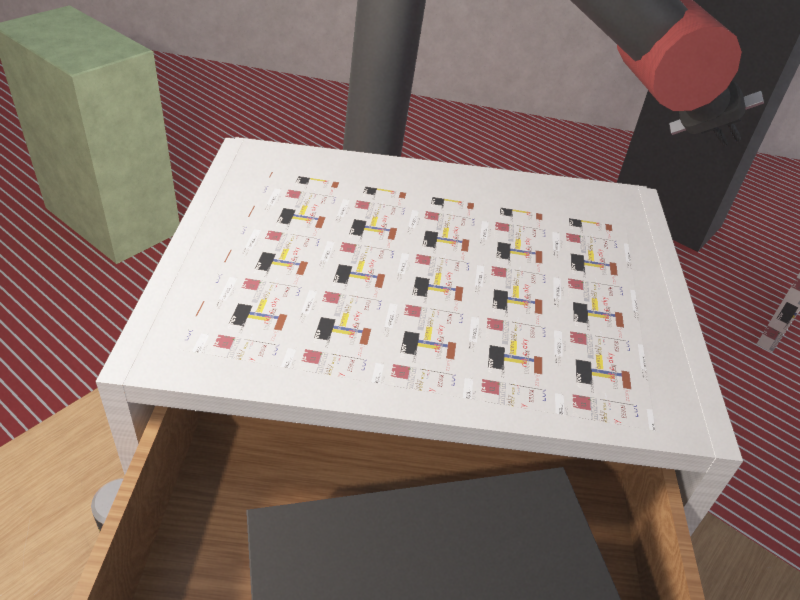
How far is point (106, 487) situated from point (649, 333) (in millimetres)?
537

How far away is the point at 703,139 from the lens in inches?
103.87

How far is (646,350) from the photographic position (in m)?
0.482

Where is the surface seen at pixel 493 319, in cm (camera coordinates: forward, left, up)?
(49.1, -6.4, -1.3)

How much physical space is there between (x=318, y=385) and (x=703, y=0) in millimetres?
2485

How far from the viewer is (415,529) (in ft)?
1.299

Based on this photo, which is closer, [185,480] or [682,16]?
[185,480]

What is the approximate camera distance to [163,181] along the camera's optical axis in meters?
2.505

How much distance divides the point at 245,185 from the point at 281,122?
2.900 metres

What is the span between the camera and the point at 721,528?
88.9cm

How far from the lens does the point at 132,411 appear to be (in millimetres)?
444

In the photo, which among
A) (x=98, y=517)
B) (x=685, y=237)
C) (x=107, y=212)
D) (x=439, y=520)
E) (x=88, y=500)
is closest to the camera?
(x=439, y=520)

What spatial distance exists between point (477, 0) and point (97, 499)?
3121 millimetres

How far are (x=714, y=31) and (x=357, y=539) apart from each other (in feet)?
1.919

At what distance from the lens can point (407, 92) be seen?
2.512 feet

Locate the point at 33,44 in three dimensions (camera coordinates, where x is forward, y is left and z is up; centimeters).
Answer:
(217.7, 111.4, 77.7)

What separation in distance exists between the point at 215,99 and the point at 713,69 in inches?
121.79

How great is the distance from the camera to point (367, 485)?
0.505 meters

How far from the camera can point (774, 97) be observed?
248.2 centimetres

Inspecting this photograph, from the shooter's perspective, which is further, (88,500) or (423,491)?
(88,500)

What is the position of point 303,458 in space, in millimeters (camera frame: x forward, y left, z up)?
(517, 70, -114)

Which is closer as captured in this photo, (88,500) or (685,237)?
(88,500)

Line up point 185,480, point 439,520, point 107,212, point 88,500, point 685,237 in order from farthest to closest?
1. point 685,237
2. point 107,212
3. point 88,500
4. point 185,480
5. point 439,520
